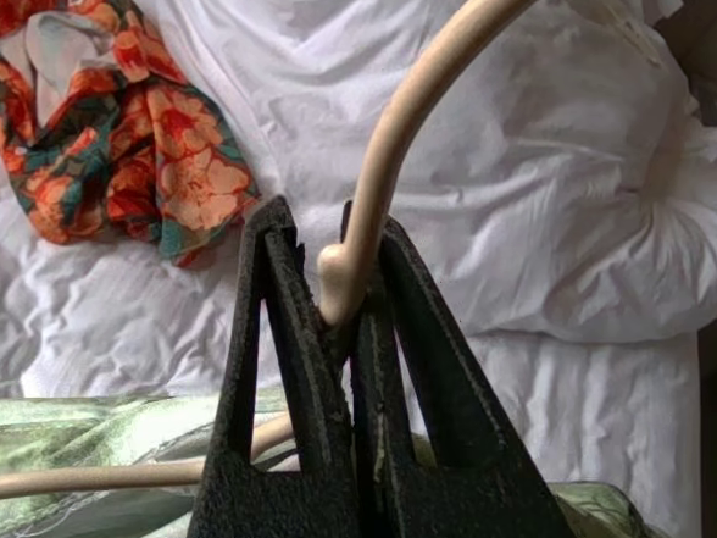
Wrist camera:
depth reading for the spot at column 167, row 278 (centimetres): 83.3
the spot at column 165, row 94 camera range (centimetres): 84.2
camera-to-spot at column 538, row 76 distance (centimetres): 86.2
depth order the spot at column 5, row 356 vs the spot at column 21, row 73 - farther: spot at column 21, row 73
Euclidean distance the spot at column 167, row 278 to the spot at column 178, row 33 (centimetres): 29.6
